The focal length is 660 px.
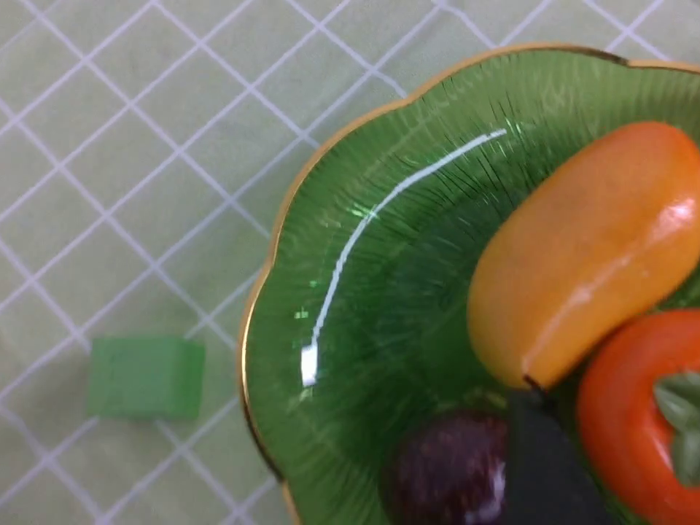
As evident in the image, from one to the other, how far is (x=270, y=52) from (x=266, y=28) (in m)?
0.016

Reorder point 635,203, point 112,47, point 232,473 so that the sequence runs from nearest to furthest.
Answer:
point 635,203
point 232,473
point 112,47

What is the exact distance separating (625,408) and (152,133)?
27.3cm

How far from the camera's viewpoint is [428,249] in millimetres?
293

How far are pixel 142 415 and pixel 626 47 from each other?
284 millimetres

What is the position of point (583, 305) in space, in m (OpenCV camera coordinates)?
(0.074, 0.014, 0.204)

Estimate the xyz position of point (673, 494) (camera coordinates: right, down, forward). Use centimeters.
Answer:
(9.4, 6.8, 18.6)

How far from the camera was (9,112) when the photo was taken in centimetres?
38.1

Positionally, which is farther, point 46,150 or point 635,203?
point 46,150

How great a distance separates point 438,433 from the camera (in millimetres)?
214

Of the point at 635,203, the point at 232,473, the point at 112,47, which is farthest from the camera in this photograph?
the point at 112,47

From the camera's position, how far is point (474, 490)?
199 millimetres

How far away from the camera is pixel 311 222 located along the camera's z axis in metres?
0.276

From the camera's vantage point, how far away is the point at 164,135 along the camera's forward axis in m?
0.357

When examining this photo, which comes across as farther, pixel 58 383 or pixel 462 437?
pixel 58 383

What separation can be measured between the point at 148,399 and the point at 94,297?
3.25 inches

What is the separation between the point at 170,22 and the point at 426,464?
293 millimetres

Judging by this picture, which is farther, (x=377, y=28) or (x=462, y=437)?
(x=377, y=28)

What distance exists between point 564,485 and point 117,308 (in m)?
0.281

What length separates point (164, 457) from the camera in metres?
0.298

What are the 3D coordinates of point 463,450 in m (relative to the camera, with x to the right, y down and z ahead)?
(0.036, 0.060, 0.206)

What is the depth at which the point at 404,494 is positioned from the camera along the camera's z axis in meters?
0.209

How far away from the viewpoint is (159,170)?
350mm
